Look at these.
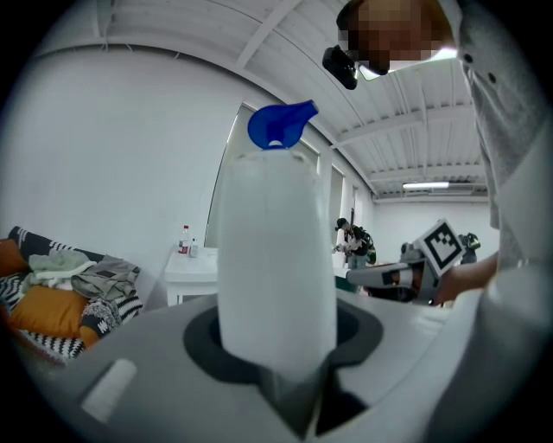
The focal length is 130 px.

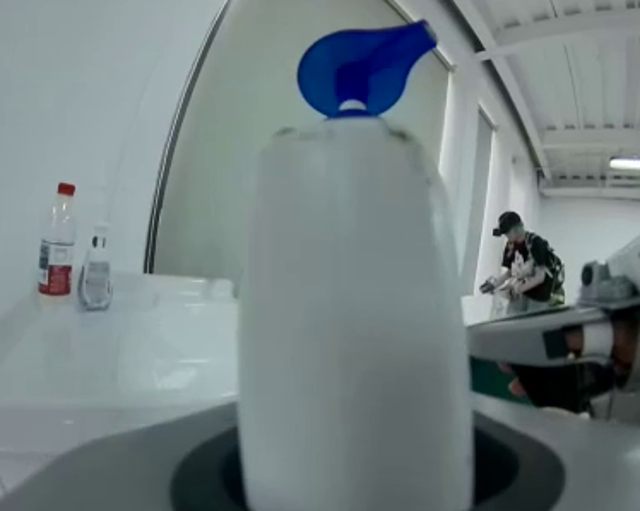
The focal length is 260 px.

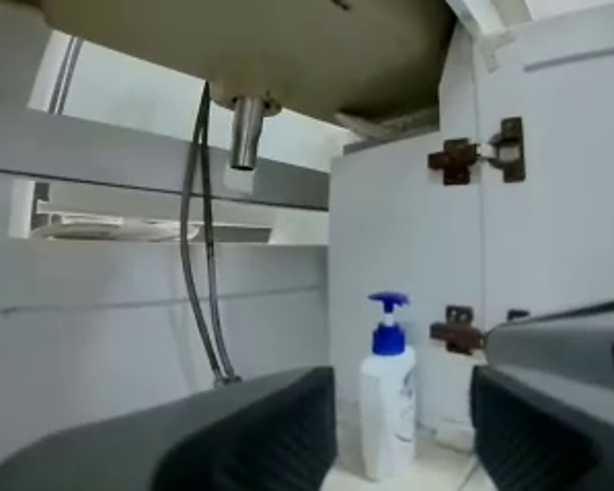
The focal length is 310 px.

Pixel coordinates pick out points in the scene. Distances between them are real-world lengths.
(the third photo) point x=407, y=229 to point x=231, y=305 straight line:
0.39 meters
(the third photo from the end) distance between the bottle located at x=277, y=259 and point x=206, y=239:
1.33 meters
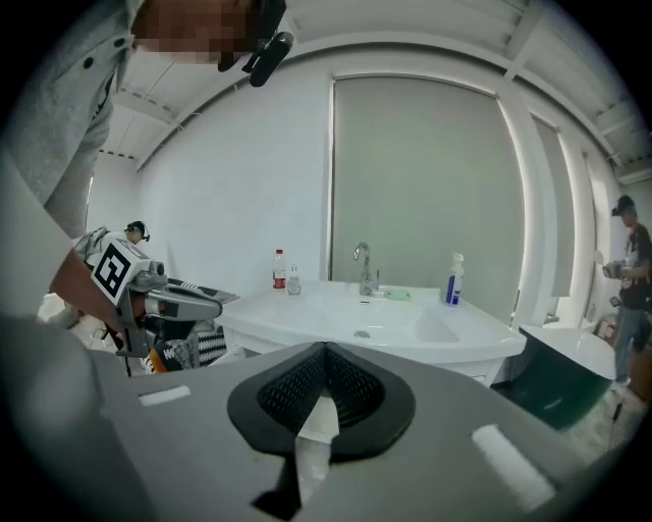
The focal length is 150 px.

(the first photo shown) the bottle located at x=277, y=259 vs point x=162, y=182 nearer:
the bottle located at x=277, y=259
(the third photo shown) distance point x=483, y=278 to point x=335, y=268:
0.21 meters
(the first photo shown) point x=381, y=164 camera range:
2.49 meters
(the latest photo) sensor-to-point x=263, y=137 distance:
0.89 meters
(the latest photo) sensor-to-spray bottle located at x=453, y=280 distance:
0.57 meters
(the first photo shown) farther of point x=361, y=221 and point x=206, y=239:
point x=361, y=221
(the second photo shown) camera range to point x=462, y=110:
1.53 meters
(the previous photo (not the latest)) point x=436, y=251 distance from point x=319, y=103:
0.28 meters
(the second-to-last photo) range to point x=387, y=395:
0.24 meters
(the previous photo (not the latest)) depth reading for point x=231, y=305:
0.60 meters
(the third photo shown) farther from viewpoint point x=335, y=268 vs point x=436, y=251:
point x=335, y=268
